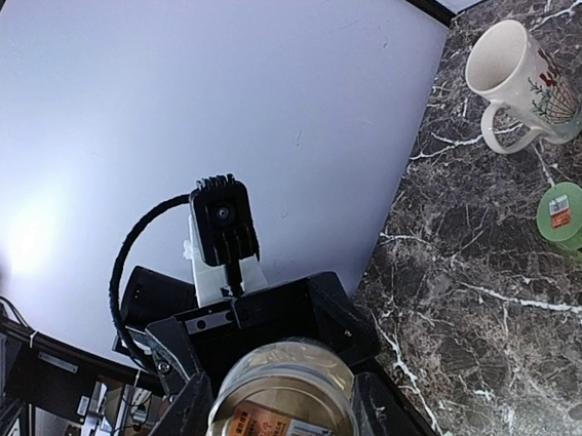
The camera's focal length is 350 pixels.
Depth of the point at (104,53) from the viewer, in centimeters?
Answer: about 55.9 centimeters
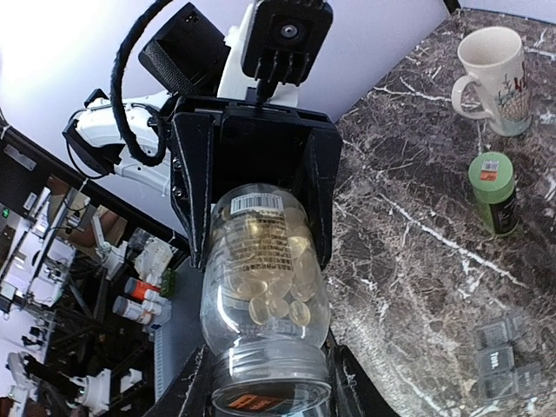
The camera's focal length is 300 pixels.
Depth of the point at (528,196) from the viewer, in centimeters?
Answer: about 27.9 centimeters
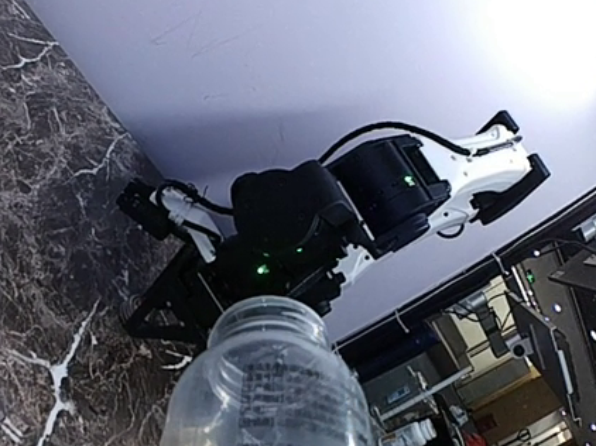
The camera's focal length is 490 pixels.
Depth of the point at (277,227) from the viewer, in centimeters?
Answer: about 31.2 centimeters
